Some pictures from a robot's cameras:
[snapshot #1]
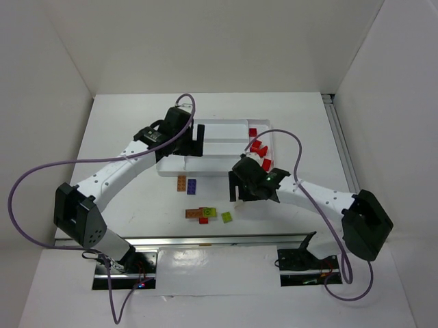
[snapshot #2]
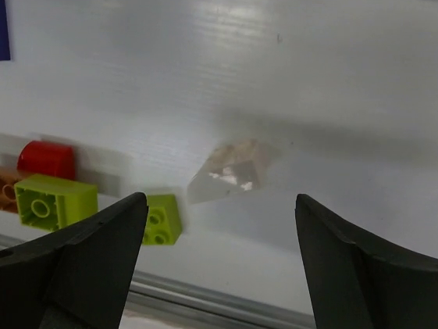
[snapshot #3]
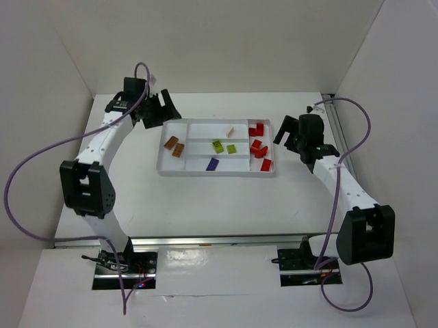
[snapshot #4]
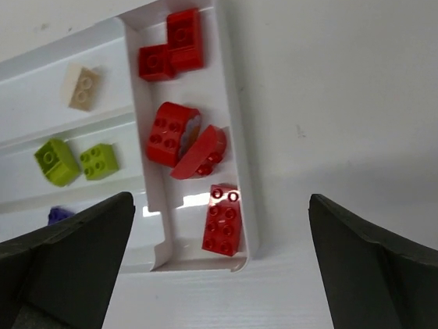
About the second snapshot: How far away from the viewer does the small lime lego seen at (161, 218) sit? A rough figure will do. 0.21 meters
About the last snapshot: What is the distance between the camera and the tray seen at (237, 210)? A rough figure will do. 0.28 meters
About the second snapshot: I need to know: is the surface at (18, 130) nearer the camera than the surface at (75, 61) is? no
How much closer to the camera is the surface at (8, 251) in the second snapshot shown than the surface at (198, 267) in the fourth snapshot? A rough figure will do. 0.21 meters
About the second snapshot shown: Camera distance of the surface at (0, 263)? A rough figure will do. 0.07 meters
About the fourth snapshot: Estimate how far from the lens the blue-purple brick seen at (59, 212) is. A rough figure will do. 0.37 meters
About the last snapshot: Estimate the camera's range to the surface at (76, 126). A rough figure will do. 0.36 meters
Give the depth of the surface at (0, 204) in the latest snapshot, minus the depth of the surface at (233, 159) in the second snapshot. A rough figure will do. 0.21 meters
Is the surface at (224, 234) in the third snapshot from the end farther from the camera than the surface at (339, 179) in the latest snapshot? no
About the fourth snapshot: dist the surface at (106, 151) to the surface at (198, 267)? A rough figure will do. 0.16 meters
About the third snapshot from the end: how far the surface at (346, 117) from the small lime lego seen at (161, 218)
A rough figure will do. 0.14 meters
